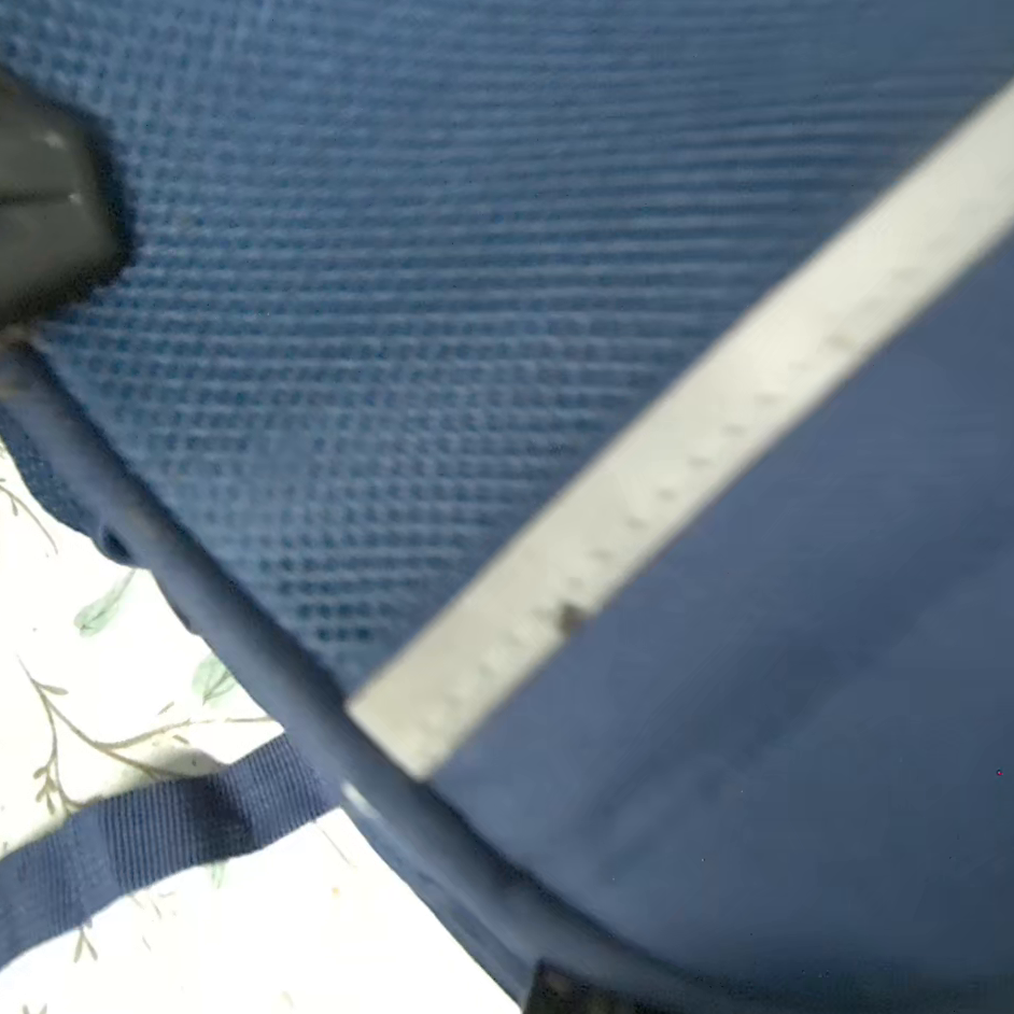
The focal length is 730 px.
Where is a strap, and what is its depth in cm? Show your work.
Pixel: (180, 825)
Opposite edges: (99, 801), (142, 887)
Span in pixels = √((142 - 99)² + (887 - 801)²) = 96 px
Actual span ≈ 2.4 cm
Depth = focal length · actual span / span in pixels = 730 · 2.4 / 96 = 18.2 cm
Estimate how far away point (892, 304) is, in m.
0.064
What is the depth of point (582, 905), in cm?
7.5
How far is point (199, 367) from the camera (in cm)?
7.5
